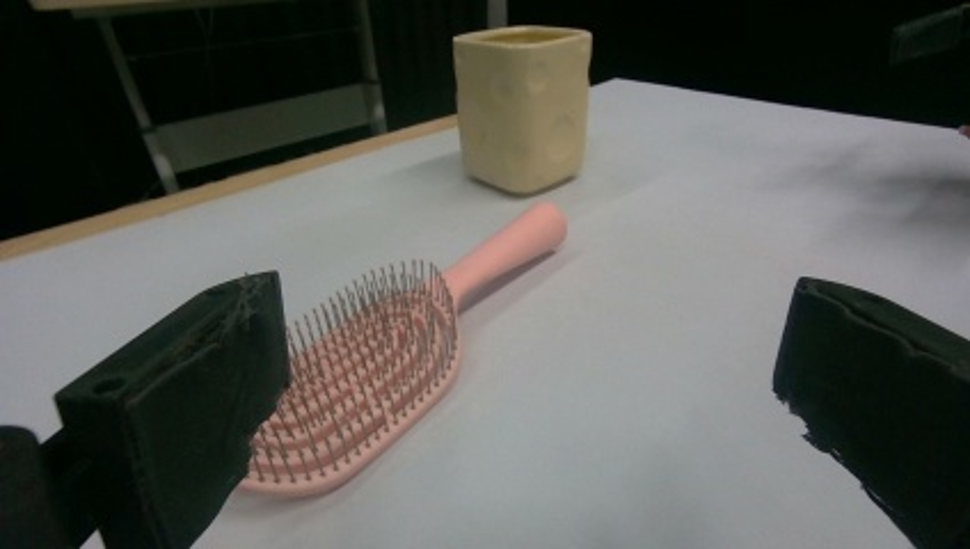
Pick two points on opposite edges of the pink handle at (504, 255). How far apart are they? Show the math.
True span ≈ 2.2 cm
Endpoints: (492, 235), (513, 268)
Span in the image = sqrt((513 - 492)^2 + (268 - 235)^2) = 39 px
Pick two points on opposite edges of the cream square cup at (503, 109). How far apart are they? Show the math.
True span ≈ 9.7 cm
Endpoints: (458, 109), (586, 109)
Span in the image = 586 - 458 = 128 px
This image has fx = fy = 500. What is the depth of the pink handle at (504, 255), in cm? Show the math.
Distance = focal length * true span / span in the image = 500 * 2.2 / 39 = 28.2 cm
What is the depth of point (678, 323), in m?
0.253
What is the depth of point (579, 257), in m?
0.310
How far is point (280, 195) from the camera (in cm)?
41.0
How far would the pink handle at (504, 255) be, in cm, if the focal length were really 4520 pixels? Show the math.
Distance = focal length * true span / span in the image = 4520 * 2.2 / 39 = 255.0 cm
